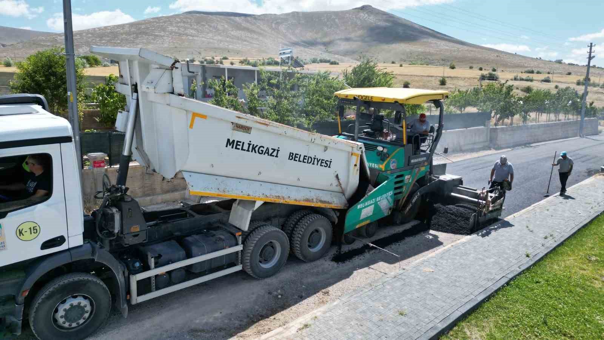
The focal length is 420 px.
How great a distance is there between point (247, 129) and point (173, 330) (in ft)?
9.55

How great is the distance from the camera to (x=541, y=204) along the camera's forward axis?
1130 centimetres

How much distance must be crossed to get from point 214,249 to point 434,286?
3.41 m

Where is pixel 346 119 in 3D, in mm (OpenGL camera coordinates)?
(1132, 1285, -10586)

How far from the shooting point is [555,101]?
1470 inches

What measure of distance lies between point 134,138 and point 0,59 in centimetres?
7743

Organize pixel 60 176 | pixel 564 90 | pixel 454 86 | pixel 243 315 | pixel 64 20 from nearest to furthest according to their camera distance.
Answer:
pixel 60 176
pixel 243 315
pixel 64 20
pixel 564 90
pixel 454 86

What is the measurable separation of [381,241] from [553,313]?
139 inches

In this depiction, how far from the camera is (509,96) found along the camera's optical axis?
3025 cm

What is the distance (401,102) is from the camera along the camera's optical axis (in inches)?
323

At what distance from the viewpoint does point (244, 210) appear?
6.59 m

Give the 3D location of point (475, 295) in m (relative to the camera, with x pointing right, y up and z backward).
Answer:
(2.57, -1.86, -6.20)

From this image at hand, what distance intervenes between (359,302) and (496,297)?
83.2 inches

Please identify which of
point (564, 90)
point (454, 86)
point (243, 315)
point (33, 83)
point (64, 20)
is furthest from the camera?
point (454, 86)

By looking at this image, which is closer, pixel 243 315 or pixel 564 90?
pixel 243 315

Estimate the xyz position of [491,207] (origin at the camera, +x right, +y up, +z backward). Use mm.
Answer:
(4337, -859, -9562)

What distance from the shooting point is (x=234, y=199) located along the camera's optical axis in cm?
700

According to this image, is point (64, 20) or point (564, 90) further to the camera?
point (564, 90)

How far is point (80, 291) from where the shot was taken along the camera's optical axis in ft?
16.3

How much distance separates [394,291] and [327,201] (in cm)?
206

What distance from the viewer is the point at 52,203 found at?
4.64 m

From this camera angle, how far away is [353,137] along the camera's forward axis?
30.8ft
